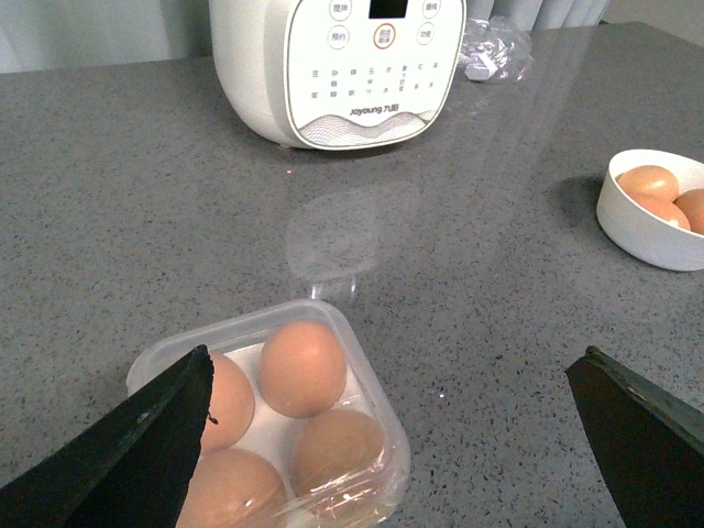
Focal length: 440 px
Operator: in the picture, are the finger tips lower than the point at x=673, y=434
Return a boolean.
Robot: False
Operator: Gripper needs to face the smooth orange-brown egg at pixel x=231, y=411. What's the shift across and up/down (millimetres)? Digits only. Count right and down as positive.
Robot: -57, 67
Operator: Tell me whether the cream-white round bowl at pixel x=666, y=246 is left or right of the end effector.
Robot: right
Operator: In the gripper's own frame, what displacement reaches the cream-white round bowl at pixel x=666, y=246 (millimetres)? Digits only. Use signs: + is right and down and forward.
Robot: 229, 79, 215
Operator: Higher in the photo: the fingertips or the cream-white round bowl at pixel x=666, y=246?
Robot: The cream-white round bowl at pixel x=666, y=246
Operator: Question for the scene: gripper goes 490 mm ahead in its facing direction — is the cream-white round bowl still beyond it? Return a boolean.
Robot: False
